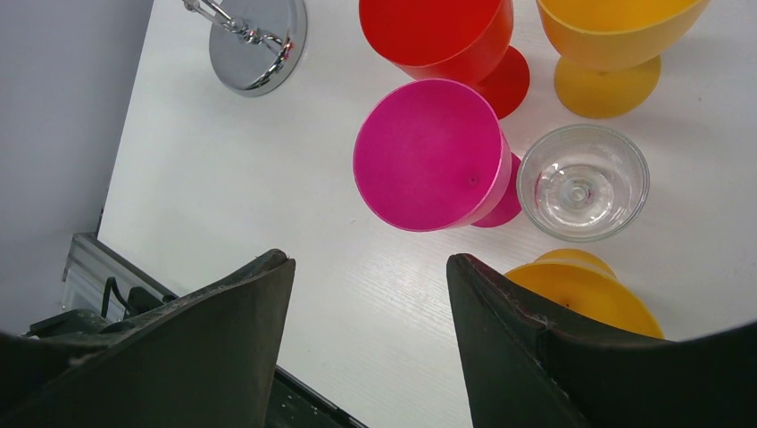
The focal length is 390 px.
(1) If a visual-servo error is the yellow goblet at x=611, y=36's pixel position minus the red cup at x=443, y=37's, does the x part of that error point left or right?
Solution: Right
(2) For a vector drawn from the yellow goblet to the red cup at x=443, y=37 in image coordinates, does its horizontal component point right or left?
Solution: Left
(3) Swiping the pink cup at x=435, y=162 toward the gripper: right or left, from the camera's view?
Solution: Left
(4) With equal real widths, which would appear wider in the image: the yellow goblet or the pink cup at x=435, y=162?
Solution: The yellow goblet
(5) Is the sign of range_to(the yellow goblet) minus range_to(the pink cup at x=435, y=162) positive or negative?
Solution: Negative
